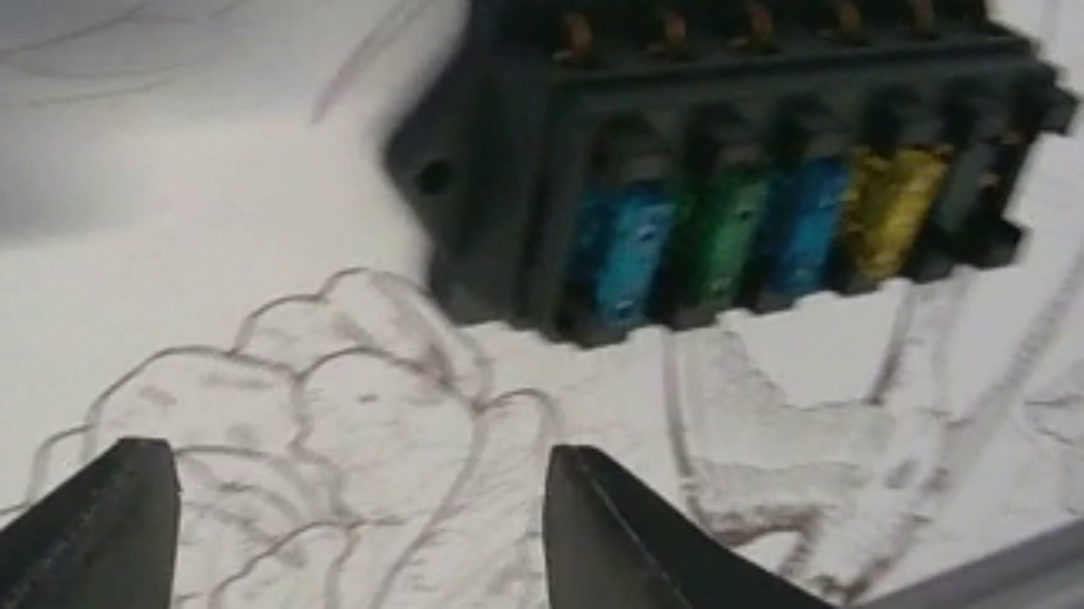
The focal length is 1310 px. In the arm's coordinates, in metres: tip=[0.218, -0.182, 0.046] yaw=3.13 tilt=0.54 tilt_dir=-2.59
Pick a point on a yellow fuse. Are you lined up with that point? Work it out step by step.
Yellow fuse: at (894, 185)
Where the gripper would land: (179, 282)
Offset right in the picture ≈ 0.095 m
Offset up in the picture ≈ 0.009 m
Picture right, in the arm's axes = (cos(yaw), sin(yaw)) = (cos(3.13), sin(3.13)) = (-1.000, 0.012)
Picture up, in the arm's axes = (-sin(yaw), cos(yaw)) = (-0.012, -1.000)
Move = offset right × picture right + offset up × picture up = 0.095 × (-1.000, 0.012) + 0.009 × (-0.012, -1.000) = (-0.095, -0.008) m
Goal = tip + move = (0.218, -0.182) + (-0.095, -0.008) = (0.123, -0.190) m
Length of the move = √((-0.095)² + (-0.008)²) = 0.095 m
Lined up (within 0.02 m)? 0.095 ≥ 0.02, so no
